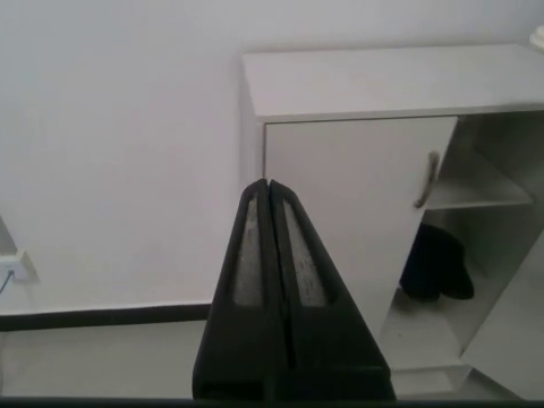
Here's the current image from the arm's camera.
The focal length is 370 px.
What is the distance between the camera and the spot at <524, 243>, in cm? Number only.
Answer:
79.2
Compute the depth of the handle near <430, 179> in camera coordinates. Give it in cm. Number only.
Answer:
59.7
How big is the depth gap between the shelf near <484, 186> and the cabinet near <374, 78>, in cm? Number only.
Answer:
18.6
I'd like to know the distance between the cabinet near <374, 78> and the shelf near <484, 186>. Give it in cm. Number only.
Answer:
36.8
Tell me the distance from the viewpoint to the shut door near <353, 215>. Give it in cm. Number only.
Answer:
62.6
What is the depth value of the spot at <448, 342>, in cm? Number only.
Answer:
104.4
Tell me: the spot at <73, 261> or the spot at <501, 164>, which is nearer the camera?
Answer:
spot at <501, 164>
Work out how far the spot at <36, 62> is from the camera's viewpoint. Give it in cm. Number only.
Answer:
68.5
